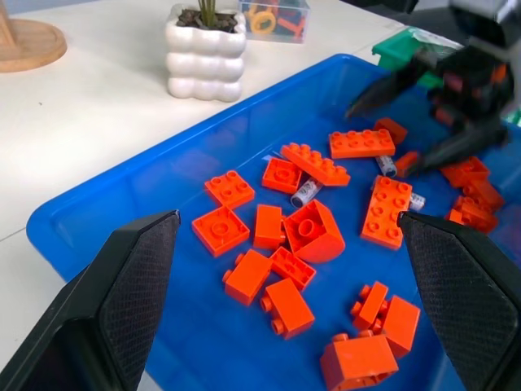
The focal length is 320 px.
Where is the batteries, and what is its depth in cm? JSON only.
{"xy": [307, 193], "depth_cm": 26.1}
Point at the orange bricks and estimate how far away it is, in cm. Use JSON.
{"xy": [383, 208], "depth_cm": 25.6}
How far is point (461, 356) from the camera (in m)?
0.071
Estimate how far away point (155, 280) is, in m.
0.079
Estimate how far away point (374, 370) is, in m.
0.159
